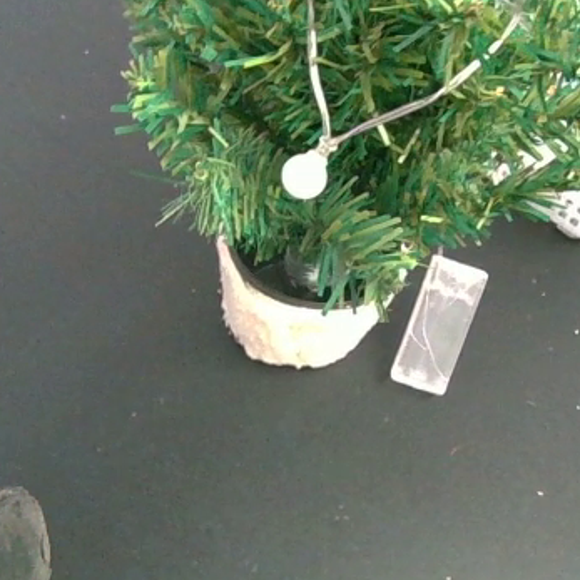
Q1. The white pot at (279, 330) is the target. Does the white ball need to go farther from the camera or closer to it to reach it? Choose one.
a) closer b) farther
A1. b

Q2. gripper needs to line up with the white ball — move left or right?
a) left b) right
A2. a

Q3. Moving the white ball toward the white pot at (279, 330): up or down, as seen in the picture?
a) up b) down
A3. b

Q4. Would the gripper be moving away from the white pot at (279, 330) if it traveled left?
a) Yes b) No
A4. b

